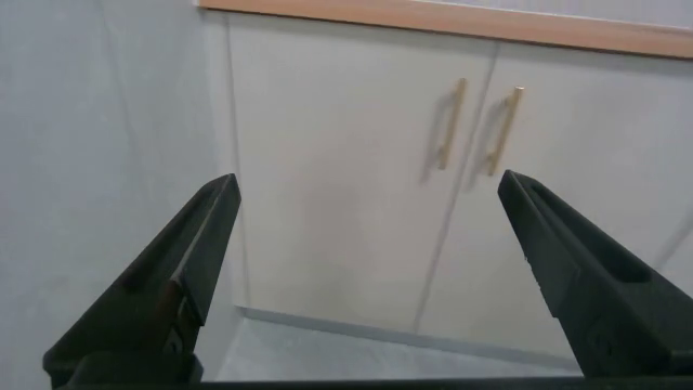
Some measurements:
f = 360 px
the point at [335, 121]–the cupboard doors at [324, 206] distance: 16.5 centimeters
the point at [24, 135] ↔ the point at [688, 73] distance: 79.6 centimeters
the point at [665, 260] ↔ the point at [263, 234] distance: 78.2 centimeters
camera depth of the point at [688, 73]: 49.9 centimeters
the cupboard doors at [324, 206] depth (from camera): 66.4 centimeters
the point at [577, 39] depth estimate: 47.6 centimeters
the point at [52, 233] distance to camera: 33.8 centimeters
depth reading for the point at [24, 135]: 29.7 centimeters
